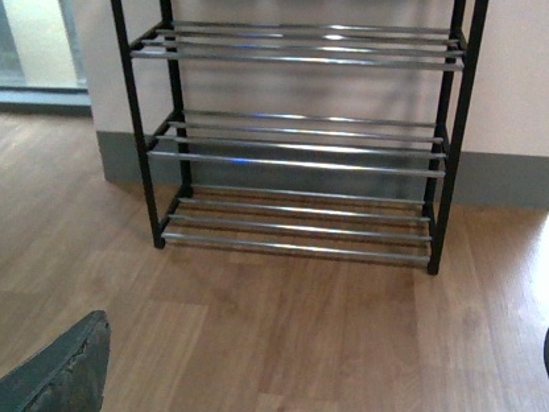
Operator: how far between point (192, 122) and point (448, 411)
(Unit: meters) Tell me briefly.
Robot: Straight-line distance, point (192, 122) to point (448, 411): 0.717 meters.
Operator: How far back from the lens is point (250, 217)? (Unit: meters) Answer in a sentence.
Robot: In this image, the depth of point (250, 217) is roughly 1.034 meters.
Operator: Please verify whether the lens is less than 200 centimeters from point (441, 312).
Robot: Yes.
